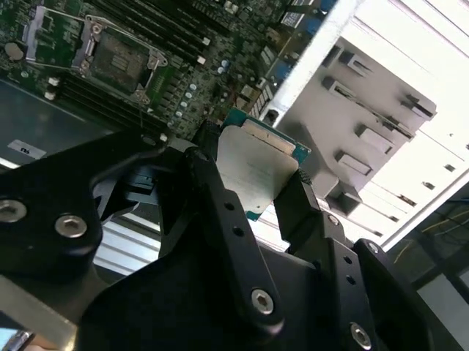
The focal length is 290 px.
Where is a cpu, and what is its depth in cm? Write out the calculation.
Pixel: (252, 172)
Endpoints: (217, 138), (283, 186)
Size in pixels = √((283 - 217)² + (186 - 138)²) = 82 px
Real size ≈ 4.3 cm
Distance from the camera = focal length × real size / size in pixels = 290 × 4.3 / 82 = 15.2 cm
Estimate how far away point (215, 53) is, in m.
0.352
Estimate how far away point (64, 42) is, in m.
0.345
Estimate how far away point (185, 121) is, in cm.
39.7
